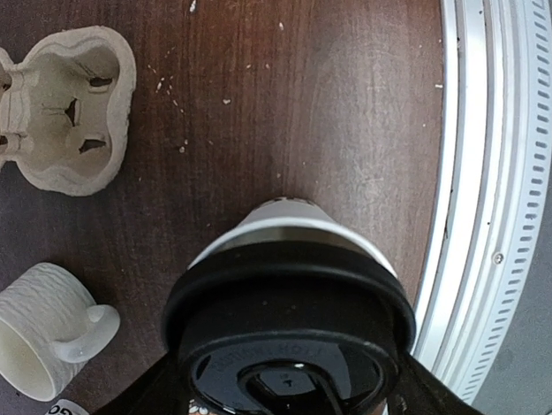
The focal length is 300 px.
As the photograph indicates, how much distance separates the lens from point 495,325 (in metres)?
0.230

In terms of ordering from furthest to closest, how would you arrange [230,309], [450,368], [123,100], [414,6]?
[450,368] > [414,6] > [123,100] > [230,309]

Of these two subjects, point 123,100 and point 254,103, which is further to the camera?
point 254,103

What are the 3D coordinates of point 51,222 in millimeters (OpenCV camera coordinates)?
(-196, 12, 209)

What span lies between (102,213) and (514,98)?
1.133 ft

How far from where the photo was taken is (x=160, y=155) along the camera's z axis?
0.645 ft

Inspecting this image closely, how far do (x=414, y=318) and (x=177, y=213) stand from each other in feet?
0.568

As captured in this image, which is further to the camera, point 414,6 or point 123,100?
point 414,6

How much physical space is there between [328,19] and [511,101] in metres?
0.162

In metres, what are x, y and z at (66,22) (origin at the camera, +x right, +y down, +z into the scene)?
(-0.171, -0.151, 0.169)

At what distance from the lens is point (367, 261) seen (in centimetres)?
7.8

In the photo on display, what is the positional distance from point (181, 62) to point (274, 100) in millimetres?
70

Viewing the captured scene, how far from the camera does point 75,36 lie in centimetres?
13.4

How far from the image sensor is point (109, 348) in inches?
9.47

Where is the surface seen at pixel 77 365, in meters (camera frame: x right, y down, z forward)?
(-0.165, 0.128, 0.183)

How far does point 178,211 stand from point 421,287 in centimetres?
20.1

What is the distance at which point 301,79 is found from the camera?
0.603 feet

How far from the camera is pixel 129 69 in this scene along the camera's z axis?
0.140 metres

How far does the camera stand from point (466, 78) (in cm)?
17.9

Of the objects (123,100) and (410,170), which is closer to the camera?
(123,100)

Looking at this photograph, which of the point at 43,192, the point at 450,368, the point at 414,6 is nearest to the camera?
the point at 414,6

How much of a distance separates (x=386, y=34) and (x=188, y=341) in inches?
8.36

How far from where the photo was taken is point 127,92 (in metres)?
0.143
